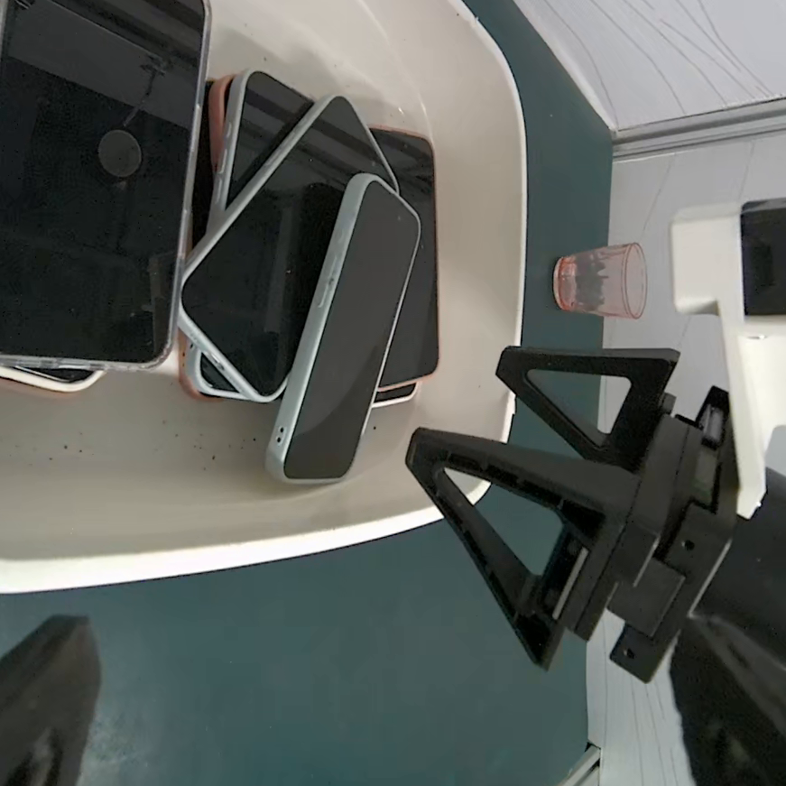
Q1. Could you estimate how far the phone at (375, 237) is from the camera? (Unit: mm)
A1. 338 mm, roughly.

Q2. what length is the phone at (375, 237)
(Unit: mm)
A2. 158 mm or so.

